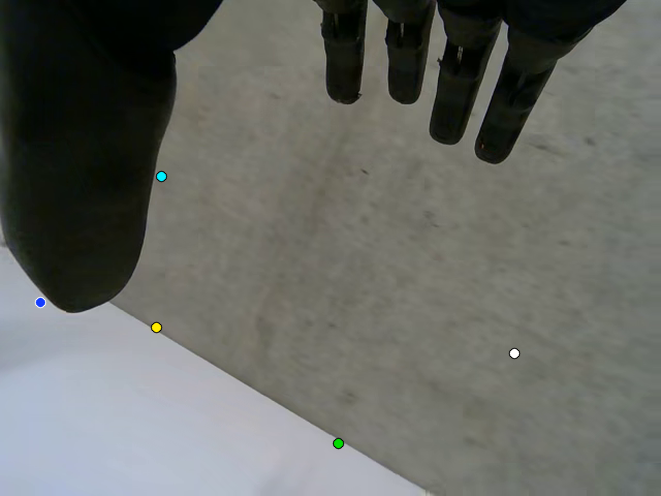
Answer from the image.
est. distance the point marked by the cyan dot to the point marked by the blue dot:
30 cm
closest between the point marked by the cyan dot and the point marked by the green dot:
The point marked by the green dot
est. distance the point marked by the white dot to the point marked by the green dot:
32 cm
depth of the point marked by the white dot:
61 cm
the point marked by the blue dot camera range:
68 cm
